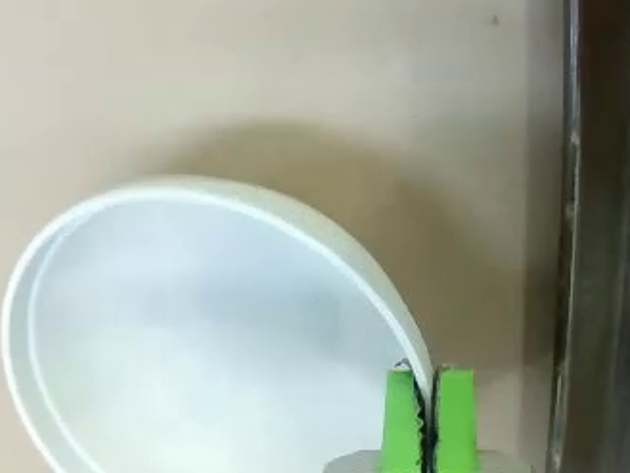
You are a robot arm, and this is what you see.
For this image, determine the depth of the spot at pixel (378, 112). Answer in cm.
About 17.4 centimeters from the camera.
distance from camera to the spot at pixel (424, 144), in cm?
I'd say 17.4 centimeters.
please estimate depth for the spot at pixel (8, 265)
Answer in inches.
Roughly 8.9 inches.
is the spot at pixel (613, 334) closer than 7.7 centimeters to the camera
Nope
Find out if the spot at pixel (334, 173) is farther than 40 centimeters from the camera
Nope
